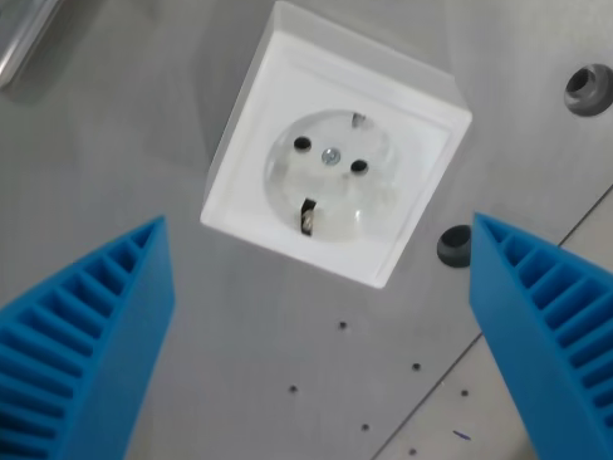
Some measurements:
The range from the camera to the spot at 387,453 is thirty-three centimetres.
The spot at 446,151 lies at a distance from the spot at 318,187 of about four centimetres.
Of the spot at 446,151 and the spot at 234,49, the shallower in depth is the spot at 446,151.
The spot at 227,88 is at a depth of twenty-six centimetres.
